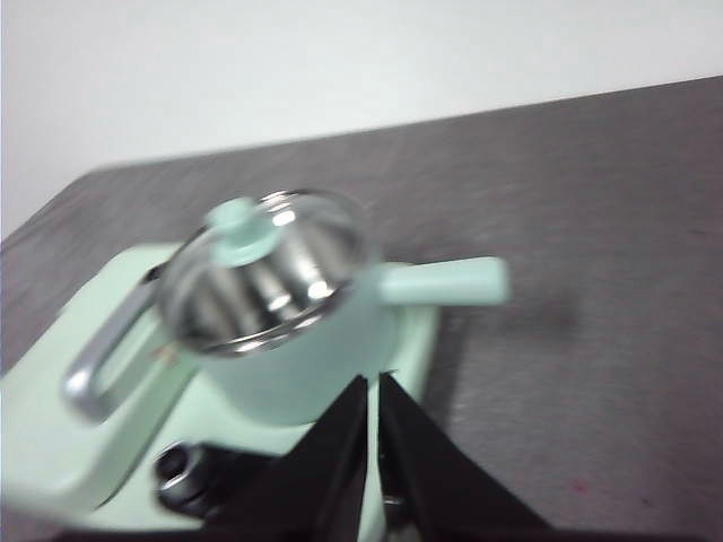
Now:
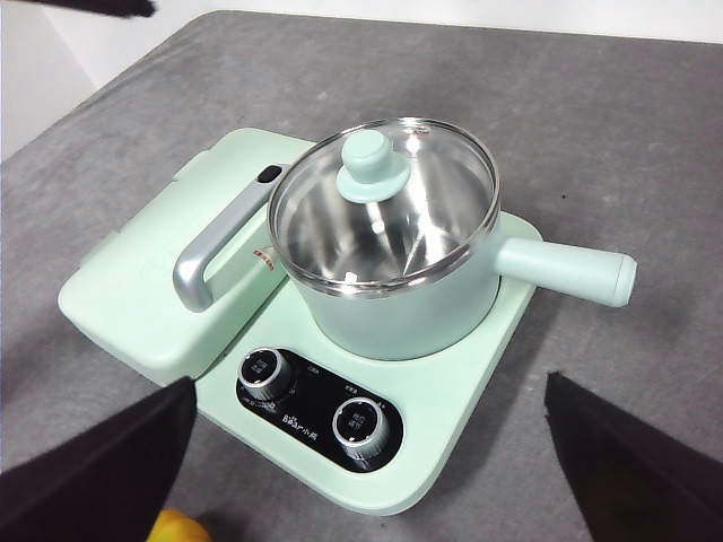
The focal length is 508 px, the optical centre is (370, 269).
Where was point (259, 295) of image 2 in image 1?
[164, 397]
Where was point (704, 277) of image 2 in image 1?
[578, 278]
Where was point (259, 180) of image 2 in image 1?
[145, 280]
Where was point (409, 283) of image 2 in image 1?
[306, 323]
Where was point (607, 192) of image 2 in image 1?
[479, 232]
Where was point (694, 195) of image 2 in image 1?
[550, 217]
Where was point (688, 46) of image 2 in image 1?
[514, 111]
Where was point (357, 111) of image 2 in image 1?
hidden
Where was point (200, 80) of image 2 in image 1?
[86, 229]
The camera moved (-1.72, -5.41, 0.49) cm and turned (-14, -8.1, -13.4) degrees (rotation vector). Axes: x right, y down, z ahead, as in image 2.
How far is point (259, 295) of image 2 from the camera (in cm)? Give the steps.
Same point in image 1: (164, 397)
Lens distortion: small
Corrected for the turn = (164, 397) rotated by (14, 8.1, 13.4) degrees = (238, 229)
Shift in y = 229 - 295 = -66 px
Pixels from centre = 229 - 269 = -40 px
Depth = (focal length * move down - pixels from centre * move ahead) / shift = (508 * (-5.41) - (-40) * 0.49) / (-66) = (-2748.28 - (-19.6)) / (-66) = -2728.68 / (-66) = 41.3 cm
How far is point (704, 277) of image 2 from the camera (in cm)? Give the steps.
Same point in image 1: (578, 278)
Lens distortion: small
Corrected for the turn = (578, 278) rotated by (14, 8.1, 13.4) degrees = (678, 211)
Shift in y = 211 - 277 = -66 px
Pixels from centre = 211 - 269 = -58 px
Depth = (focal length * move down - pixels from centre * move ahead) / shift = (508 * (-5.41) - (-58) * 0.49) / (-66) = (-2748.28 - (-28.42)) / (-66) = -2719.86 / (-66) = 41.2 cm
